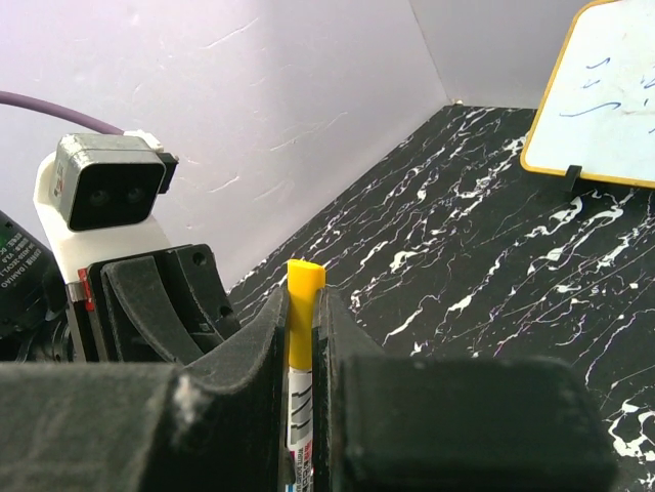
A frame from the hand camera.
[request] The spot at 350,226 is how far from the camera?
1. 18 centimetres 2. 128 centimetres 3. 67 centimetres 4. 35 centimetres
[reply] 3
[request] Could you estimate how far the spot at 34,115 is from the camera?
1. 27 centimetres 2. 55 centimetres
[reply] 2
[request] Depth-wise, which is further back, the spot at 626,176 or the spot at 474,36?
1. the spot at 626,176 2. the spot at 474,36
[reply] 2
